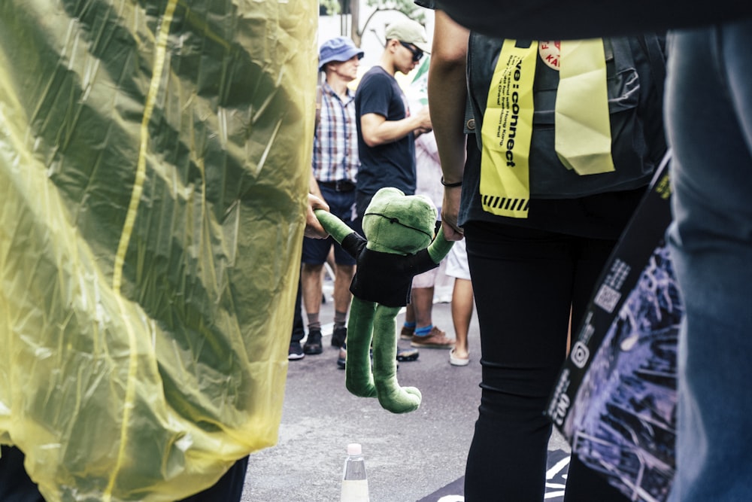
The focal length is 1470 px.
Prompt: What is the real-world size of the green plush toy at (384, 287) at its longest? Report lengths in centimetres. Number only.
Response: 51

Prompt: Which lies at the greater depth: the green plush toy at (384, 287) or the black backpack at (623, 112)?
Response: green plush toy

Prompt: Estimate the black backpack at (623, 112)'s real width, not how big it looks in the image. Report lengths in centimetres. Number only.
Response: 33

